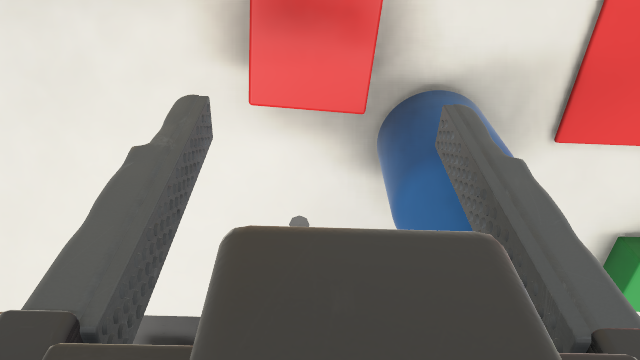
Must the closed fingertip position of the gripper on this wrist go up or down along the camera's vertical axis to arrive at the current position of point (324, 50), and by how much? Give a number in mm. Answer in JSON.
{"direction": "up", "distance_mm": 40}

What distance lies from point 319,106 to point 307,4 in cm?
5.0

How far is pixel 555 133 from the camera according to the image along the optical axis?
0.303 metres

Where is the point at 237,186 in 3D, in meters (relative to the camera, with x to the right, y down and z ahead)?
(-0.057, 0.004, 0.322)

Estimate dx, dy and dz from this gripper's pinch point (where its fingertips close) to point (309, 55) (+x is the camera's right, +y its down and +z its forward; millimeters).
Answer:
(-7, -38, 55)

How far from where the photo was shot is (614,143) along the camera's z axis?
30.0 cm

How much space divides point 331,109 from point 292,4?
5.4 cm

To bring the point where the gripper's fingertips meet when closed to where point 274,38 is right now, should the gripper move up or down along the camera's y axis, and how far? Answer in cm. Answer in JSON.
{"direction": "up", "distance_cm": 4.5}

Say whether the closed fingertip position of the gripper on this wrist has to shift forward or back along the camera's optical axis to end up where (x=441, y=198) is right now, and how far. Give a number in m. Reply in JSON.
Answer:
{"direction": "forward", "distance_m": 0.045}

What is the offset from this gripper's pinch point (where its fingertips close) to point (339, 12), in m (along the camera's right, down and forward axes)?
(0.007, -0.055, 0.045)

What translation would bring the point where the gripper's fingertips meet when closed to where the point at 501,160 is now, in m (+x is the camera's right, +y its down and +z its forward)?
(0.048, 0.016, -0.038)

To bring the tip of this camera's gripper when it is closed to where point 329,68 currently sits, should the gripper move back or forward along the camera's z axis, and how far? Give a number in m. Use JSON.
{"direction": "forward", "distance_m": 0.059}

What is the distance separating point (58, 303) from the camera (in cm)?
8.1

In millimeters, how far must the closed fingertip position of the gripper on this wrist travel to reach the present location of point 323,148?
139

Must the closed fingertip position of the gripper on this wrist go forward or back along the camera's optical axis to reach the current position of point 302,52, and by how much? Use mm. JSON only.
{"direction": "forward", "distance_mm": 54}

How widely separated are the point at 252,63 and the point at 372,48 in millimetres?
58

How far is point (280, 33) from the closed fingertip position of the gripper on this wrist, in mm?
71

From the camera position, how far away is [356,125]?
29.8 centimetres

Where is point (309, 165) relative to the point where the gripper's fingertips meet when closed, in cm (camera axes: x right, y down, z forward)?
(-0.9, 1.1, 14.6)

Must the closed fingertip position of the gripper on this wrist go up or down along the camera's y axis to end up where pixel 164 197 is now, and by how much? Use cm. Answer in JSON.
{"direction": "down", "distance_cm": 2.5}
